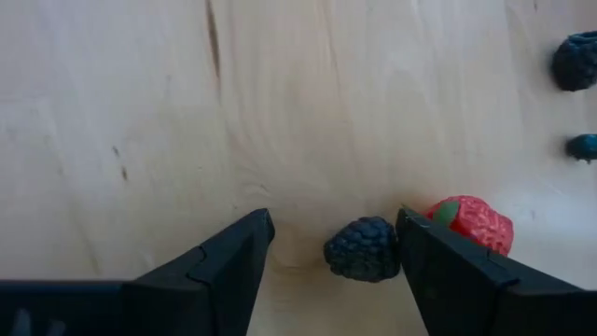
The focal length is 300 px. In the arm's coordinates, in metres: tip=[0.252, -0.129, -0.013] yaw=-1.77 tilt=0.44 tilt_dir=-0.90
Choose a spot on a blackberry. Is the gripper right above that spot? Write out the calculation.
Blackberry: at (363, 249)
Going straight down, the gripper lands at: (325, 221)
Offset right in the image ≈ 0.010 m
Offset up in the image ≈ -0.008 m
Image right, in the arm's axes = (cos(yaw), sin(yaw)) = (cos(-1.77), sin(-1.77)) = (-0.198, -0.980)
Image up, in the arm's axes = (-sin(yaw), cos(yaw)) = (0.980, -0.198)
Move = offset right × image right + offset up × image up = 0.010 × (-0.198, -0.980) + (-0.008) × (0.980, -0.198) = (-0.010, -0.008) m
Goal = tip + move = (0.252, -0.129) + (-0.010, -0.008) = (0.242, -0.137) m
Length of the move = √((-0.010)² + (-0.008)²) = 0.013 m
Lined up (within 0.02 m)? 0.013 < 0.02, so yes
